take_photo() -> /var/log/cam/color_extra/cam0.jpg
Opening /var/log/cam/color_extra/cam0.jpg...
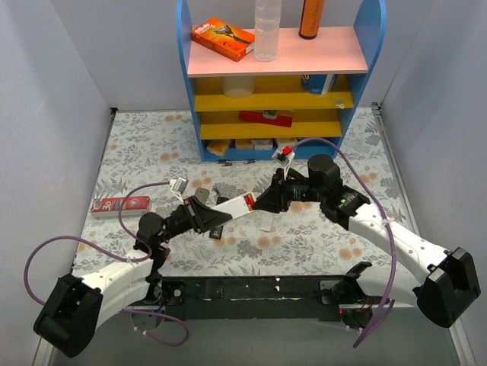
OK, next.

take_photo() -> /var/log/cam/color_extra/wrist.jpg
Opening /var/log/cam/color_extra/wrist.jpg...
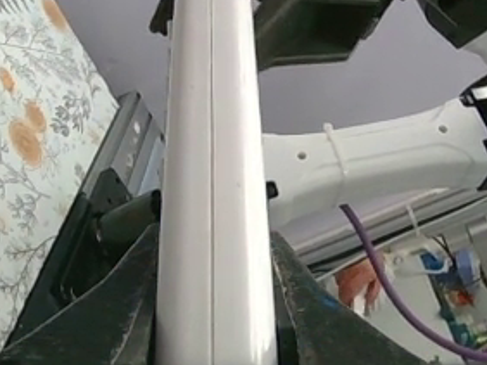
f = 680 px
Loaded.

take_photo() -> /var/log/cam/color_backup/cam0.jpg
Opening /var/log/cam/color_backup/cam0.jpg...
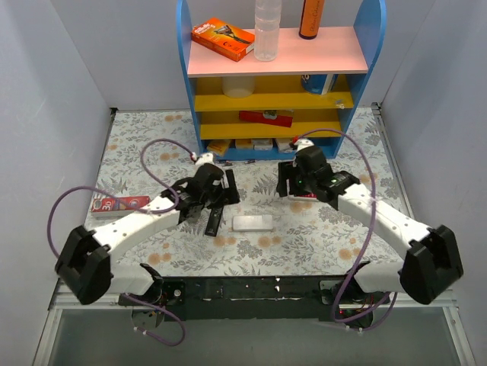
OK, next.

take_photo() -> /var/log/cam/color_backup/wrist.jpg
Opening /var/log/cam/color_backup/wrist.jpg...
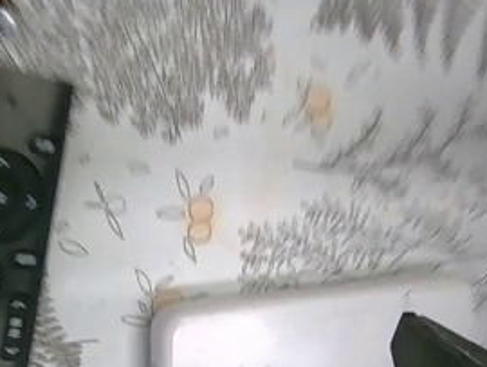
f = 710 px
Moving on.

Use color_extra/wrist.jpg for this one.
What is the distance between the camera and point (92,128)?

25.9 in or so.

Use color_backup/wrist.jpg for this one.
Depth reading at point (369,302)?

Somewhere near 10.6 in.

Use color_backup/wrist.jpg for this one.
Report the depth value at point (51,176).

Roughly 8.7 in from the viewpoint.

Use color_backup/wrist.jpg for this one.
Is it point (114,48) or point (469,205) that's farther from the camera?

Point (469,205), by depth.

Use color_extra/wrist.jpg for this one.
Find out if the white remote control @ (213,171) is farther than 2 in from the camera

yep

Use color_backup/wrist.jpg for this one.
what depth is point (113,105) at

Looks like 9.5 in.

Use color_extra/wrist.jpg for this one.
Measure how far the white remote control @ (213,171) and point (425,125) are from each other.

Best guess: 18.4 in.

